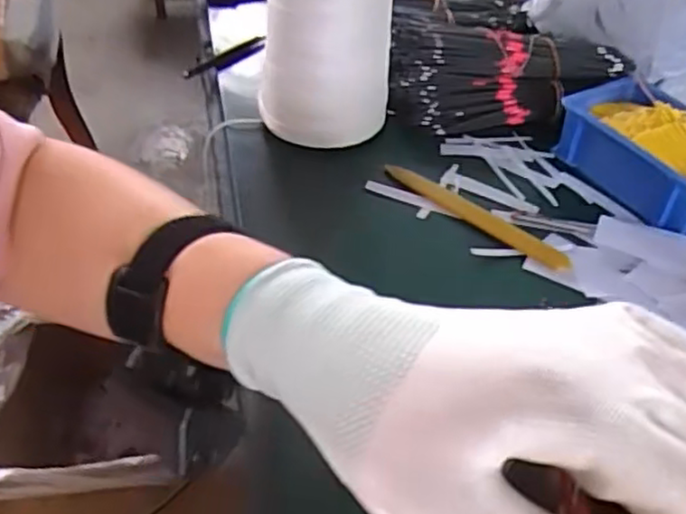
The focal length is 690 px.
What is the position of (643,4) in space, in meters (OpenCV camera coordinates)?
(0.267, -0.224, 0.595)

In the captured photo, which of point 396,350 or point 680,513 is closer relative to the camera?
point 680,513

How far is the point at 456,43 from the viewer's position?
0.628m

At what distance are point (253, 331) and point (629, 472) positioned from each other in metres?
0.129

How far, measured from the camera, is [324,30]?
51.2 centimetres

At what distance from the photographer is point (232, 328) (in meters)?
0.257

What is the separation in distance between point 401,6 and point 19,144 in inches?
19.86

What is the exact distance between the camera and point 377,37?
559 millimetres

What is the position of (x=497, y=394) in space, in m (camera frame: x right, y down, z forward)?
(0.044, 0.039, 0.201)

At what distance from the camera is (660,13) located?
585 mm

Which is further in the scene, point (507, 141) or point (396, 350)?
point (507, 141)

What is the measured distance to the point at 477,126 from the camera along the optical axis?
24.76 inches

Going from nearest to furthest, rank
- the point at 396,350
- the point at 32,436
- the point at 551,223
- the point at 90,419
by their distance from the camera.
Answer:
1. the point at 396,350
2. the point at 551,223
3. the point at 32,436
4. the point at 90,419

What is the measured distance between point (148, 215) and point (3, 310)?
590 millimetres

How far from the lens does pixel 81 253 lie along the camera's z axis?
31.2 cm

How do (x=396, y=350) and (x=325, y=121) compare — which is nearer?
(x=396, y=350)

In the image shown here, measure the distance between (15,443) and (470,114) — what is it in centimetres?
70.4

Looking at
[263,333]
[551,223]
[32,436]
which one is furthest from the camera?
[32,436]

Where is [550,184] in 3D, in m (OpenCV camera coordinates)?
(0.177, -0.062, 0.584)

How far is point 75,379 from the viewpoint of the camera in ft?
3.417

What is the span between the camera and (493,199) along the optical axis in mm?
565

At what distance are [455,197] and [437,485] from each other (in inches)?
14.99

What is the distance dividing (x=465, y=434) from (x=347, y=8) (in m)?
0.392
